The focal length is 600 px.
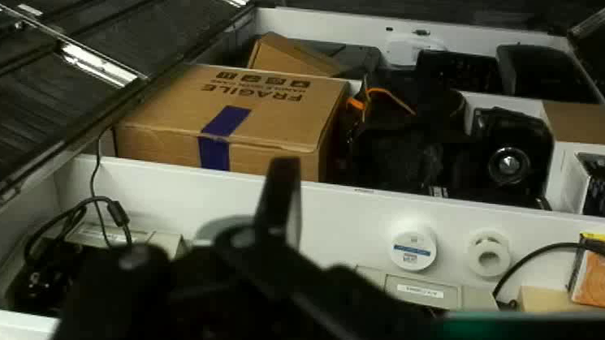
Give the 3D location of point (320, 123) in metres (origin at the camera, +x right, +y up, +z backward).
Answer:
(0.031, 0.077, -0.989)

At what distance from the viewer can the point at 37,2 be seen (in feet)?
3.716

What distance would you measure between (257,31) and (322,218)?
0.967 metres

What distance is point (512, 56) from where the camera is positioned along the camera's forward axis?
54.38 inches

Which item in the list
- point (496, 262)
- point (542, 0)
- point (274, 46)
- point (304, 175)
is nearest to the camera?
point (496, 262)

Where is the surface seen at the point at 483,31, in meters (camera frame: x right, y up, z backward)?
(0.480, 0.368, -1.533)

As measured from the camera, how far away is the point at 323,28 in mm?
1627

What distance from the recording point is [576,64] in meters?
1.361

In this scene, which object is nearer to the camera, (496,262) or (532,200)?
(496,262)

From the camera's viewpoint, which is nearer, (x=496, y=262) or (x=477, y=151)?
(x=496, y=262)

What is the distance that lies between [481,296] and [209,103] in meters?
0.559

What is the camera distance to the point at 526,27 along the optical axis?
5.410ft

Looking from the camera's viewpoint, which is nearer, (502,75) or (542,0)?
(502,75)

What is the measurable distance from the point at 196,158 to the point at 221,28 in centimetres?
52.0

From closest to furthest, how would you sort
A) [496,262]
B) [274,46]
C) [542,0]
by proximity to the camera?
[496,262], [274,46], [542,0]

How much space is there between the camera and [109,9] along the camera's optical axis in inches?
48.54

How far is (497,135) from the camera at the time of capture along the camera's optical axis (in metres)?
0.989

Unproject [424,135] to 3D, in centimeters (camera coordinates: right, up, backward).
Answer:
(20.5, 5.7, -98.4)

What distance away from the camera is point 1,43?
98.2 cm

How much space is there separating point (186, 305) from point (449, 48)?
153.9cm

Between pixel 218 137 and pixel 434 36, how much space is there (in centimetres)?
83.9

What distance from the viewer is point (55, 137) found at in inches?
32.96

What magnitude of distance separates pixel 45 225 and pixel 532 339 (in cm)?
91.4
